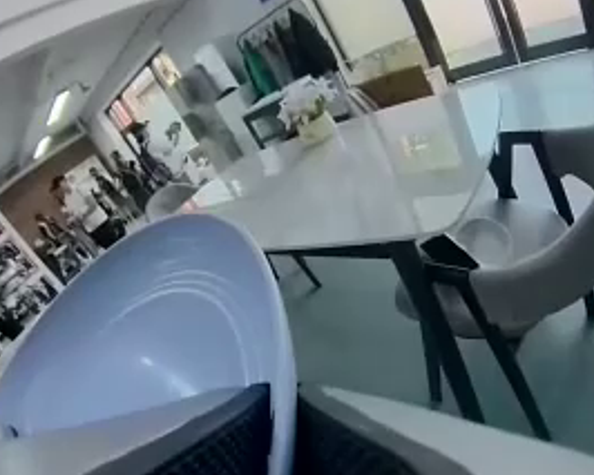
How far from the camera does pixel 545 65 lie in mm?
2311

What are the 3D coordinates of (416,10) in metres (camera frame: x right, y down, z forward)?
(1.153, -2.156, 2.730)

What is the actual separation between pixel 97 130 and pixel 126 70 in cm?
132.5

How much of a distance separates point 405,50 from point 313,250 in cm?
328.1

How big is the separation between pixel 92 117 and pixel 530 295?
21.856ft

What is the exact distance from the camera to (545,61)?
2.36 meters

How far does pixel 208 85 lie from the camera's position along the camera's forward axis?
12.370 ft

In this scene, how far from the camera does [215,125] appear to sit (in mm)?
4128

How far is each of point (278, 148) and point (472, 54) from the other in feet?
8.86

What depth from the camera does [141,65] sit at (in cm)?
461.8

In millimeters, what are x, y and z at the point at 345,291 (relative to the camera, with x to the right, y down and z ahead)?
(216, 243, 1505)

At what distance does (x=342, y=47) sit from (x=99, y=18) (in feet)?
8.12

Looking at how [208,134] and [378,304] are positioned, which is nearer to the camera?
[378,304]

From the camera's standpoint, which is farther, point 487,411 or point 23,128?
point 23,128

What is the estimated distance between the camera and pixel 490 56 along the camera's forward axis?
2.69 metres

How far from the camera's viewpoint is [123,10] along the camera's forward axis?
256.7 cm

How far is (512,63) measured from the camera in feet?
8.57

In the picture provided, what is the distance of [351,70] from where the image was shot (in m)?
3.44

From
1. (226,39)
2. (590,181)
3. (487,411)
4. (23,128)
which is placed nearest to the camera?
(590,181)

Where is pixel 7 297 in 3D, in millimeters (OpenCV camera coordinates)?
(-2155, 474, 2036)

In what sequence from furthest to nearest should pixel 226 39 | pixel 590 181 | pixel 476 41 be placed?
pixel 226 39
pixel 476 41
pixel 590 181

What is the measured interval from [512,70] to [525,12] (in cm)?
53.5

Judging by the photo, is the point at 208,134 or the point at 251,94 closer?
the point at 251,94
